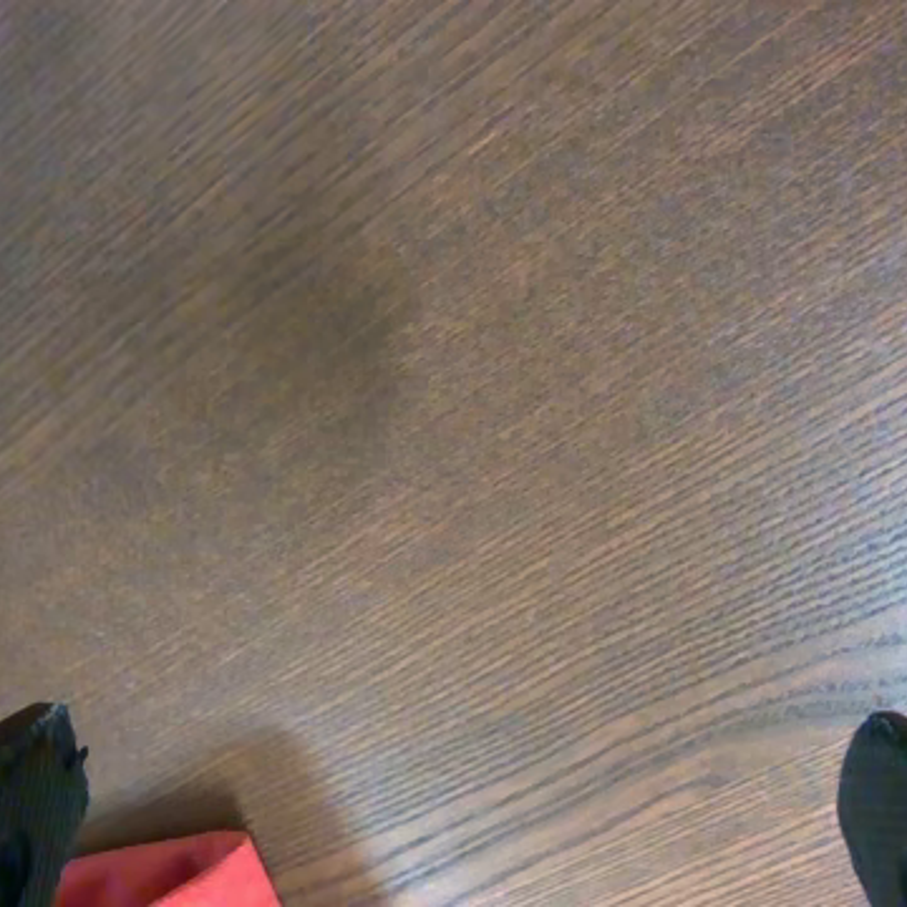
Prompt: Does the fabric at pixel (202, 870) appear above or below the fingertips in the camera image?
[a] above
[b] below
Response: [b]

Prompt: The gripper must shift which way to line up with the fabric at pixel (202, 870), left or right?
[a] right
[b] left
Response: [b]

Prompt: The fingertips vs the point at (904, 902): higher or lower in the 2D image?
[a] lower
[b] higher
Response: [b]

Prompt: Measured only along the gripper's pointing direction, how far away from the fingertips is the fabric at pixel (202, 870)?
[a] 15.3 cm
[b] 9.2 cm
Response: [b]

